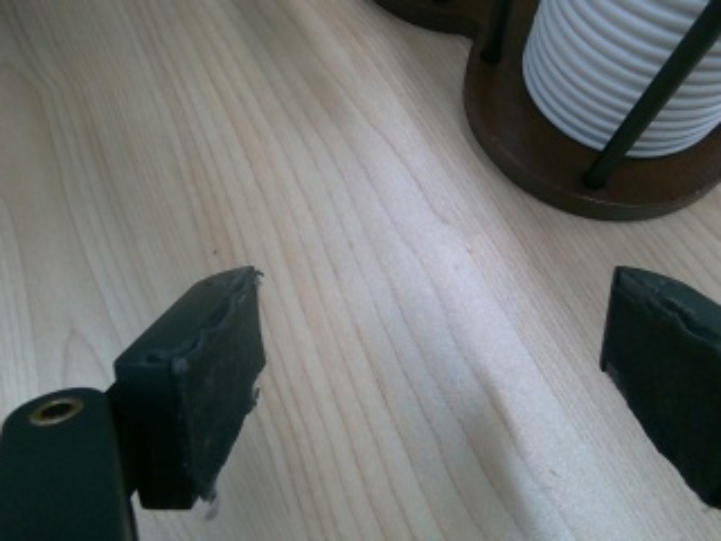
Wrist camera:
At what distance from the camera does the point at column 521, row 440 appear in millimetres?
143 mm.
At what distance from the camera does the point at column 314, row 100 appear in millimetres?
197 mm.
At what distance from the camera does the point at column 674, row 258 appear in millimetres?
162 mm.
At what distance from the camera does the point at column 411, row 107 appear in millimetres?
193 mm.
